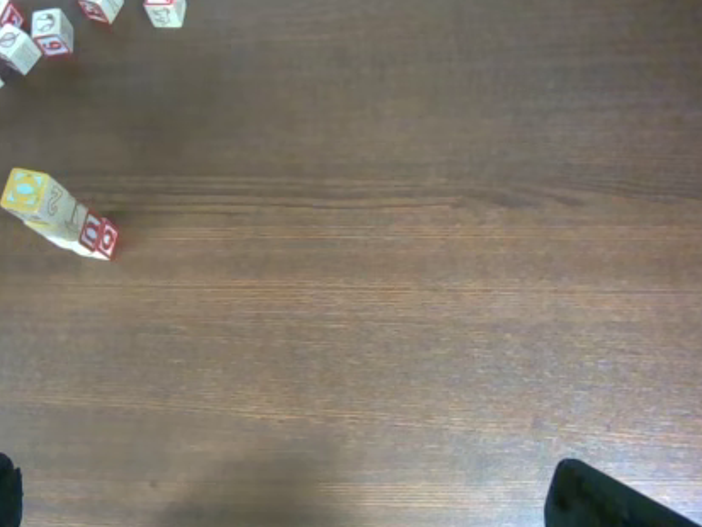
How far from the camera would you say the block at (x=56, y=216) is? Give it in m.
0.413 metres
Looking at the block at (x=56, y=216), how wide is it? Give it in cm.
3.9 centimetres
